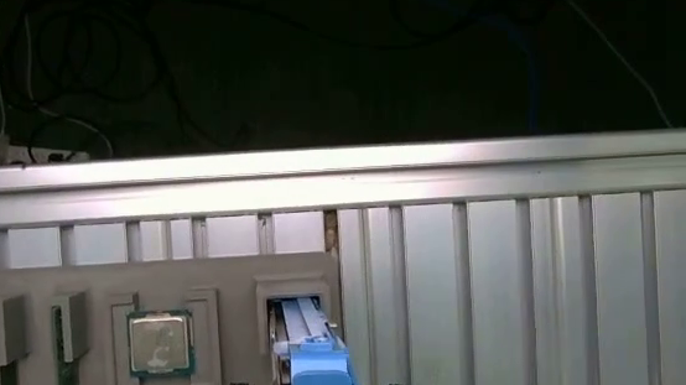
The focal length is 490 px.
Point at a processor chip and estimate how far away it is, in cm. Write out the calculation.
Location: (160, 344)
Edges: (159, 312), (163, 375)
Size in pixels = sqrt((163 - 159)^2 + (375 - 312)^2) = 63 px
Real size: about 3.6 cm
Distance = focal length * real size / size in pixels = 490 * 3.6 / 63 = 28.0 cm
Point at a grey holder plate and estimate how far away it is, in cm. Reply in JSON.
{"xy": [42, 282], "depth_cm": 28.4}
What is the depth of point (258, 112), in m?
1.118
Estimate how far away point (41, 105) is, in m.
1.108
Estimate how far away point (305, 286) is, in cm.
26.7
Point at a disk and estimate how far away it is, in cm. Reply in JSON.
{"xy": [315, 372], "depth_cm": 14.6}
